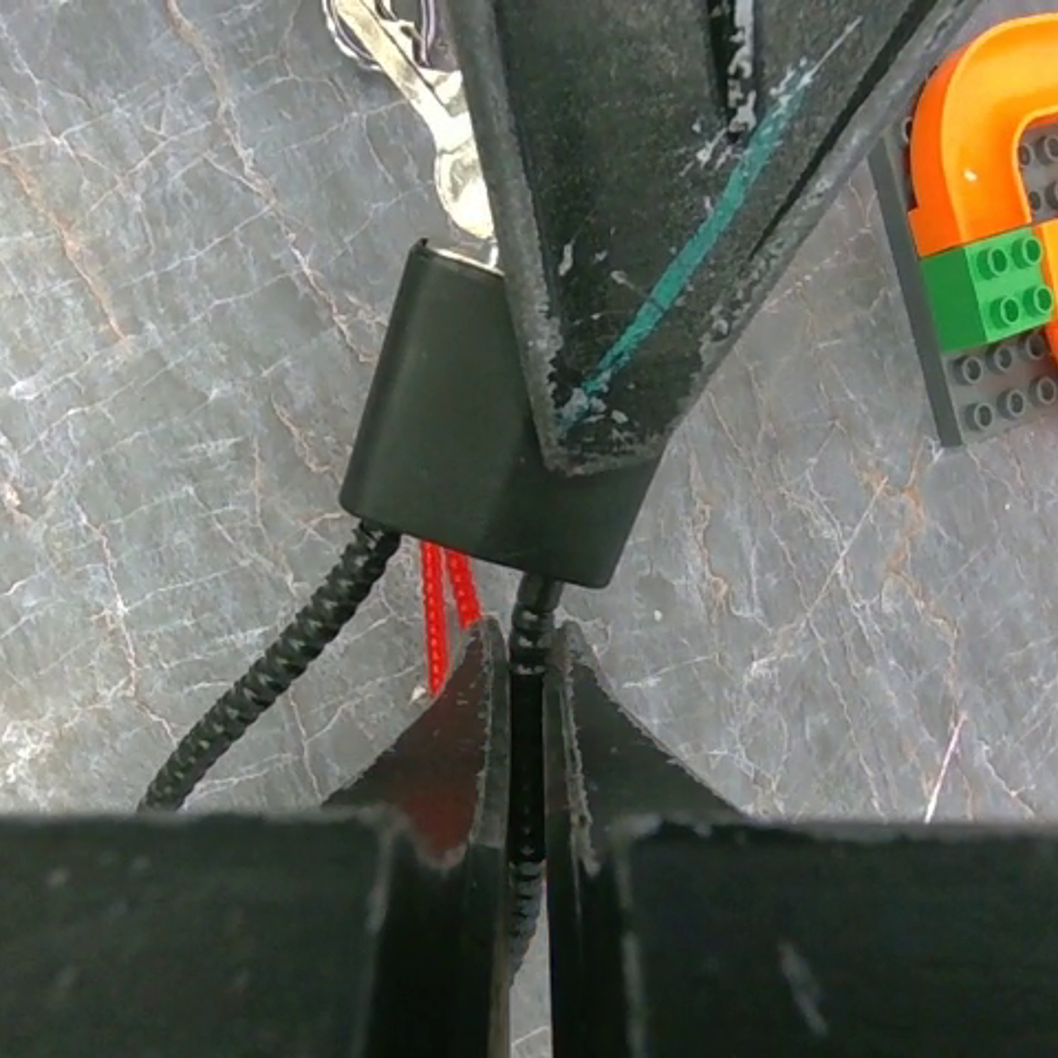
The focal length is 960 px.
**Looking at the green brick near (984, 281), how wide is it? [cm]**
Roughly 3.7 cm.

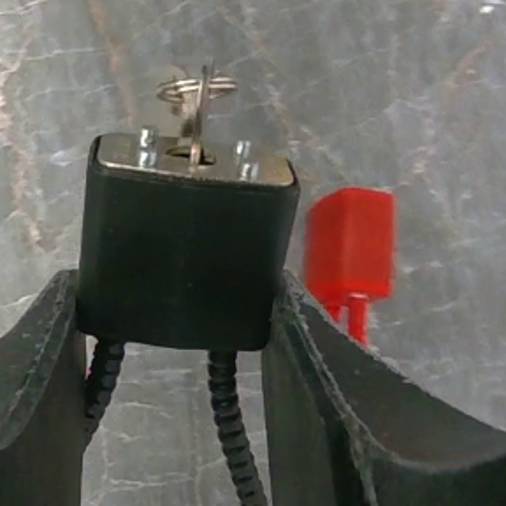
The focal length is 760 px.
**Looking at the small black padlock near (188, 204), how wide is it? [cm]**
Roughly 3.2 cm.

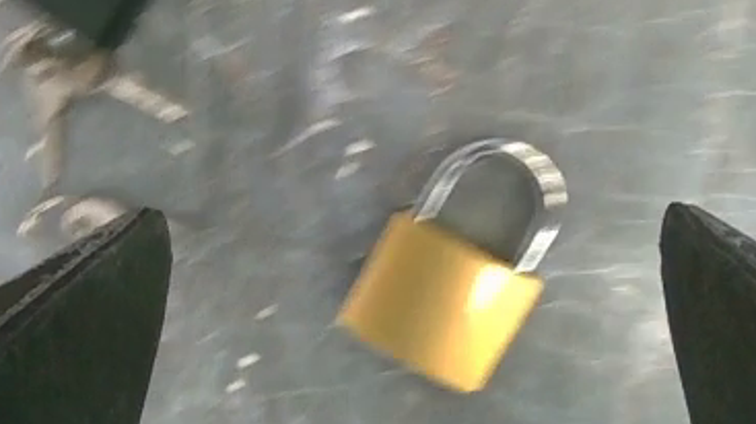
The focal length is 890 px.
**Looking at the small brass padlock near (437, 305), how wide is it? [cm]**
Roughly 3.7 cm.

